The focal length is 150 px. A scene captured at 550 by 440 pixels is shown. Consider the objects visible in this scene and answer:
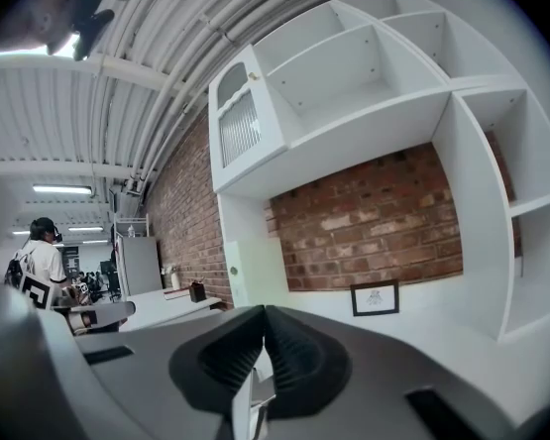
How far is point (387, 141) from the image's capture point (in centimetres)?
34.6

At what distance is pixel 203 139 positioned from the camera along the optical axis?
122.5cm

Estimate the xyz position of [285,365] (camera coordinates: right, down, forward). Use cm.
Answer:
(0.8, 9.3, 7.1)

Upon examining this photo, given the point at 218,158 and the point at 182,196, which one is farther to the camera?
the point at 182,196

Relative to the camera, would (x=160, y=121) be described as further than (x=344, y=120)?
Yes

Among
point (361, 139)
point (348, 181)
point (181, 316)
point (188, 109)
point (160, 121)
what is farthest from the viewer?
point (160, 121)

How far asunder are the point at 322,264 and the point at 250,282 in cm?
33.0

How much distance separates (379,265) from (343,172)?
38.0 centimetres

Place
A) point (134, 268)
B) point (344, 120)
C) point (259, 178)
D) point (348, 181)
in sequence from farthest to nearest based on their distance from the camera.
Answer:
point (134, 268), point (348, 181), point (259, 178), point (344, 120)

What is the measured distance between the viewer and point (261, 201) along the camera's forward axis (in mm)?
696

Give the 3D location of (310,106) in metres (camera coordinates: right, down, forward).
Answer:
(0.155, -0.486, 0.556)

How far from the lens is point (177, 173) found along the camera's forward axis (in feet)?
5.050

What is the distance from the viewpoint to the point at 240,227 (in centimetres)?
54.6

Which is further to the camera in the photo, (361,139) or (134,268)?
(134,268)

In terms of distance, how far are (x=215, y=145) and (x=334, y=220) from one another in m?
0.546

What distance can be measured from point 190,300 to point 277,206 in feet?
3.140

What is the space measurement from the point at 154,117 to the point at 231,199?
1589 mm

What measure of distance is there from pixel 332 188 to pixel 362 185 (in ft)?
0.384

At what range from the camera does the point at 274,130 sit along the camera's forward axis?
35.6cm

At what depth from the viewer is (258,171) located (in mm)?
428

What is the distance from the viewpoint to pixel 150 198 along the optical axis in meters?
2.454

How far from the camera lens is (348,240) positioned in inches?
21.58

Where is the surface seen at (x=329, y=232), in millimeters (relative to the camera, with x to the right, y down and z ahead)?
(223, 49, 592)
